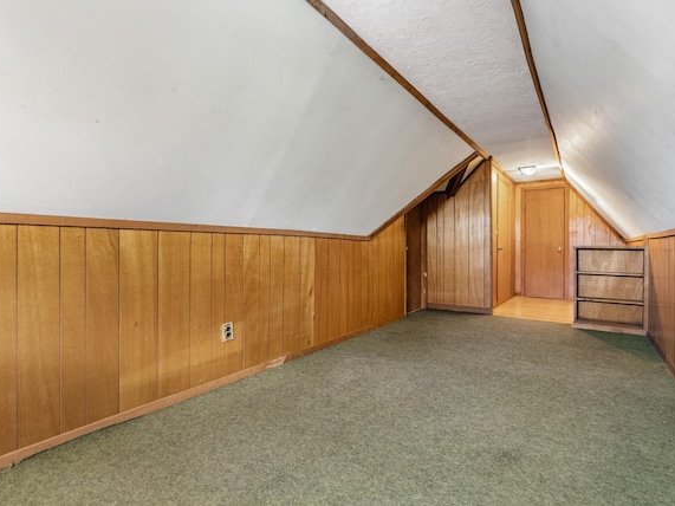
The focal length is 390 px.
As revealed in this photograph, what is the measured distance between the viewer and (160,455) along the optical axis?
1.50 m

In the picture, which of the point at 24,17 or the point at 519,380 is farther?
the point at 519,380

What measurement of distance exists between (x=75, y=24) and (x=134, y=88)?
0.87 ft

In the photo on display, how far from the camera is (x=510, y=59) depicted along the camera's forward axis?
2.18m

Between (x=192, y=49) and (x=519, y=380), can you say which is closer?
(x=192, y=49)

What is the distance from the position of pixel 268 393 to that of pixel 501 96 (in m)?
2.47

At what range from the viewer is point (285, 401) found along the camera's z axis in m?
2.05

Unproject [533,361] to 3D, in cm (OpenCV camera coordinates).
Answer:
(139, 77, 280)

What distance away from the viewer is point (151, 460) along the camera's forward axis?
146 centimetres

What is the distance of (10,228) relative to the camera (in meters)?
1.44

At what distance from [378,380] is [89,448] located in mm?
1532

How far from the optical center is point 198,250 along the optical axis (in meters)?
2.13

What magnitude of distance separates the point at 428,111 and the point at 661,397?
220 cm

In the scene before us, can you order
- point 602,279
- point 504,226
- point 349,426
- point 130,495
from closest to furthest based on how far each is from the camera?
point 130,495 → point 349,426 → point 602,279 → point 504,226

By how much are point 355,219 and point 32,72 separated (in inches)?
94.9

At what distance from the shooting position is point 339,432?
1.72 m

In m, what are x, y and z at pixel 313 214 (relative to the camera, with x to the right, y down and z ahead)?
(-0.17, -0.28, 2.78)

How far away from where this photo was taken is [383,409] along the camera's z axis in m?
1.96

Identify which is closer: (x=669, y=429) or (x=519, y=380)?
(x=669, y=429)

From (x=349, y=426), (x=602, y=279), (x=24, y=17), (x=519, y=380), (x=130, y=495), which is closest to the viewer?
(x=24, y=17)

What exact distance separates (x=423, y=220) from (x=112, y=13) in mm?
4551

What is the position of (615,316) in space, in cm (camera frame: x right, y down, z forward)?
(278, 64, 398)

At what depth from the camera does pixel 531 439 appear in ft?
5.52
